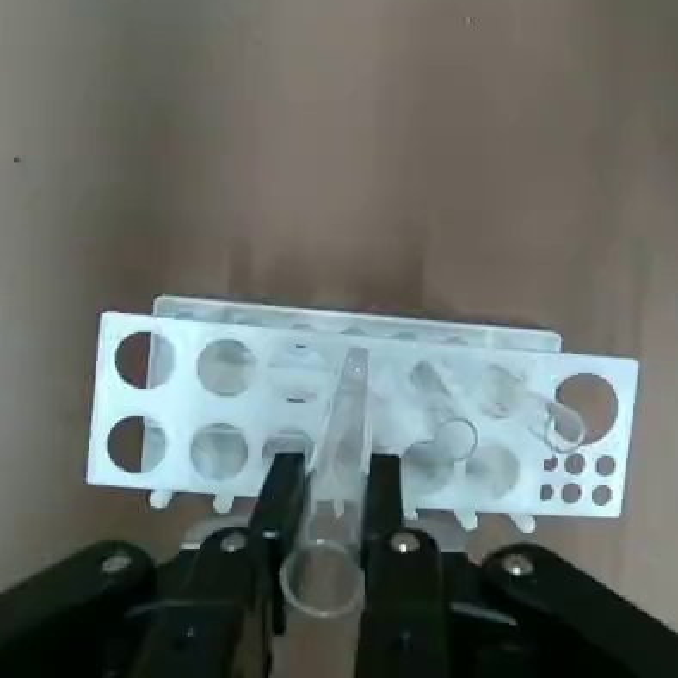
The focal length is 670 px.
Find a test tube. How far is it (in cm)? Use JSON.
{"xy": [320, 573], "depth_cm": 11.8}
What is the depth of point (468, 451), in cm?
27.6
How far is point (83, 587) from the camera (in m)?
0.10
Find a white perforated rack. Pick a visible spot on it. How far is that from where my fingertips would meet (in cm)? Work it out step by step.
Where the fingertips would meet: pixel (339, 491), depth ≈ 15.6 cm
White perforated rack: pixel (243, 372), depth ≈ 27.0 cm
Ahead = object depth - fingertip depth = 27.0 - 15.6 = 11.4 cm
Right of the fingertips ≈ -4.5 cm
Down from the fingertips ≈ -1.1 cm
Straight-line distance = sqrt(ahead^2 + right^2 + down^2) = sqrt(11.4^2 + (-4.5)^2 + (-1.1)^2) = 12.3 cm
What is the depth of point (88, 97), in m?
0.35
